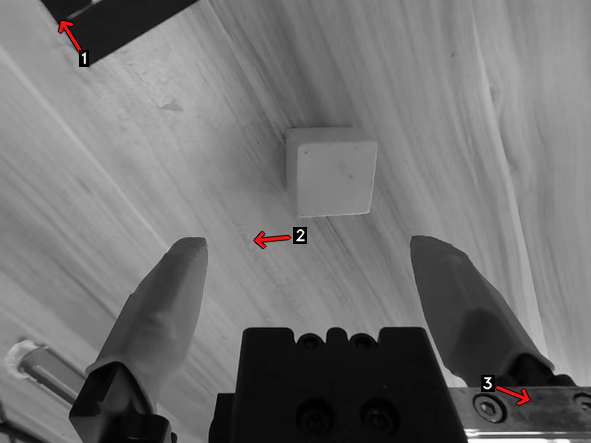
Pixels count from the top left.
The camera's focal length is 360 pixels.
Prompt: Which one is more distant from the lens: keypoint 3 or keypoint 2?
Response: keypoint 2

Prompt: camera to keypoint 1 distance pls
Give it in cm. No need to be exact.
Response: about 17 cm

